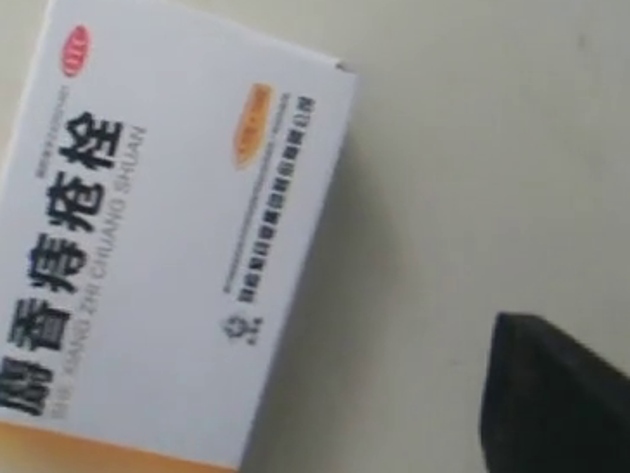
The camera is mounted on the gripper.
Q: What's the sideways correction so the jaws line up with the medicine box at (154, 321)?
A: Looks like 0.5 inches to the left.
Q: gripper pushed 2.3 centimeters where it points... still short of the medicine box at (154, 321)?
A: Yep
